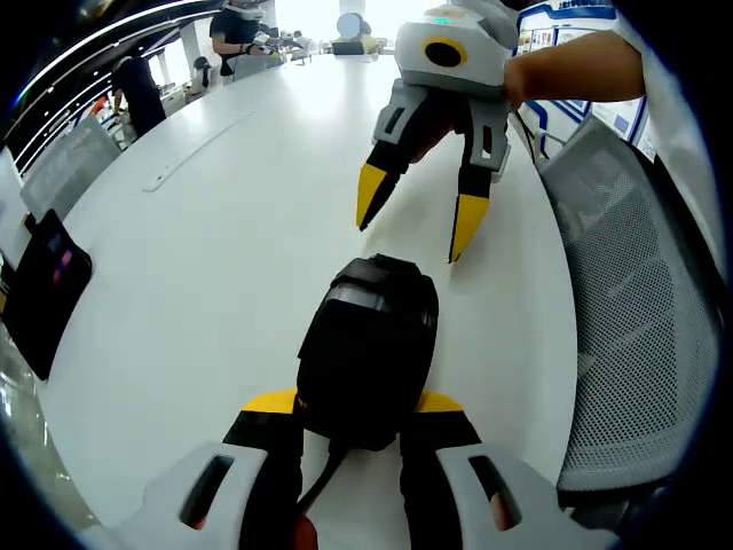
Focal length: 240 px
Of the two, the point at (x=182, y=142) and the point at (x=552, y=293), the one nearest the camera is the point at (x=552, y=293).
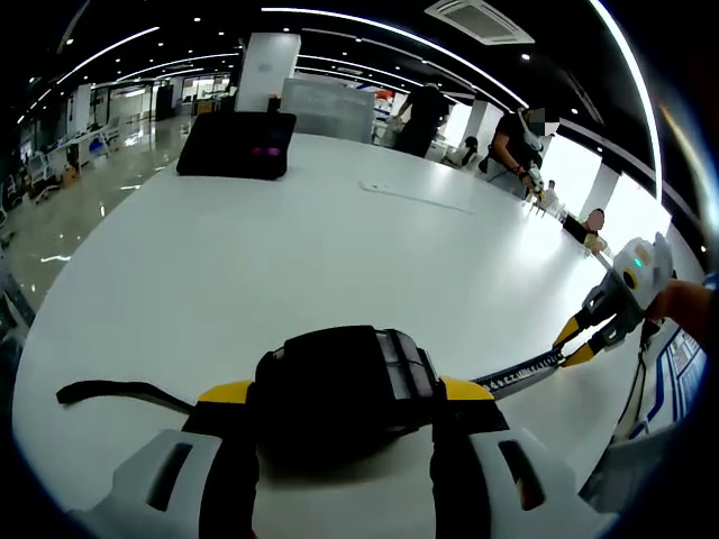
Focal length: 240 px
Of the two, the point at (x=508, y=183) and the point at (x=490, y=240), the one nearest the camera is the point at (x=490, y=240).
